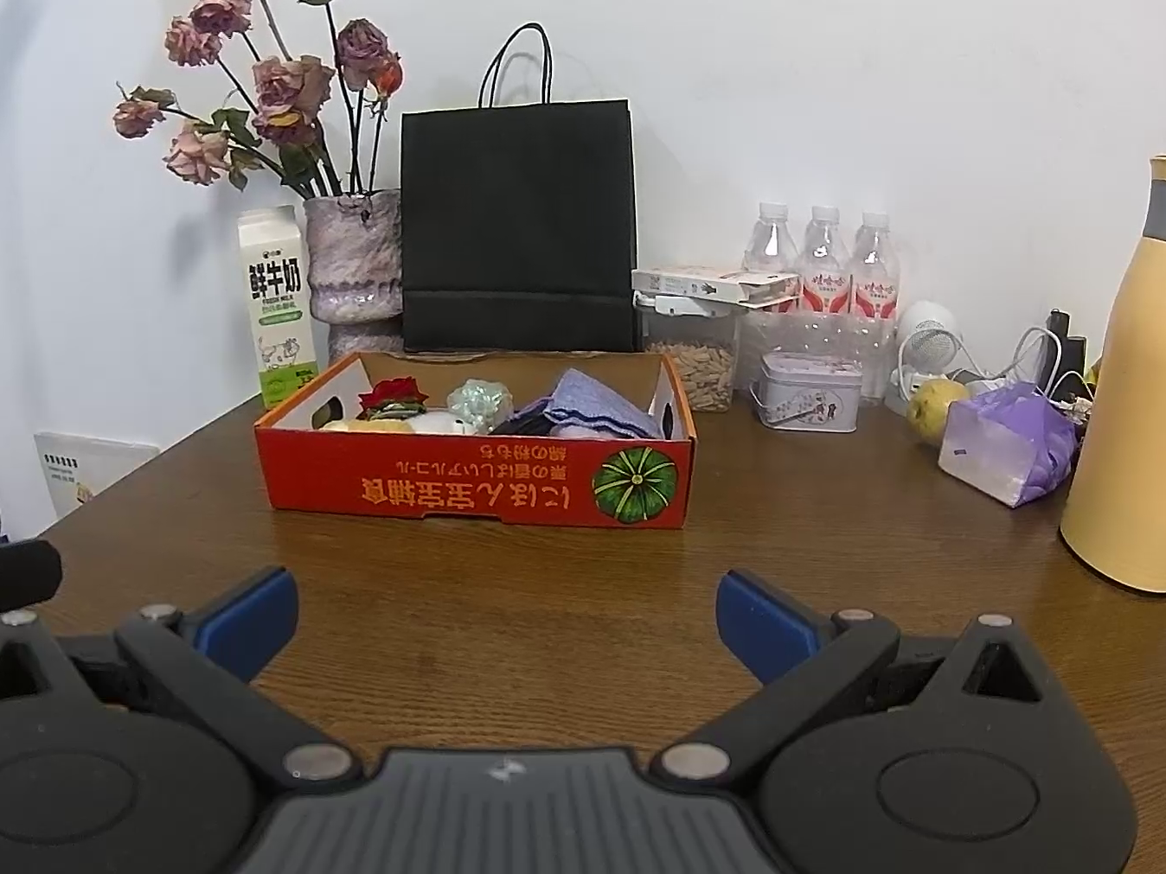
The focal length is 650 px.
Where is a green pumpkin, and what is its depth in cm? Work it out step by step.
Location: (635, 486)
Edges: (594, 495), (677, 474)
Span in pixels = sqrt((677 - 594)**2 + (495 - 474)**2) = 86 px
Physical span ~ 5.9 cm
Distance from the camera = focal length * physical span / span in pixels = 650 * 5.9 / 86 = 44.6 cm
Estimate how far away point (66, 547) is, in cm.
42.6
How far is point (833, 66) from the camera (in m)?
0.579
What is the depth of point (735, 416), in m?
0.649
